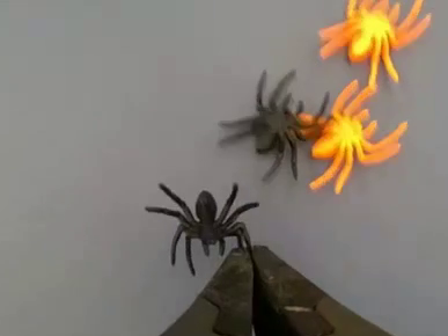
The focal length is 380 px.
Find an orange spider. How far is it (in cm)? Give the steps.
Pixel: (343, 139)
Endpoints: (322, 118), (369, 164)
Span in the image = √((369 − 322)² + (164 − 118)²) = 66 px
True span ≈ 2.1 cm
Distance = focal length × true span ÷ span in the image = 380 × 2.1 ÷ 66 = 12.1 cm
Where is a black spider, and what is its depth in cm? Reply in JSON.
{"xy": [208, 229], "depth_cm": 11.8}
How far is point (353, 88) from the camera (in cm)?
12.0
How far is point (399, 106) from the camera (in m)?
0.118
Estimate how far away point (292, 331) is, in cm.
6.5
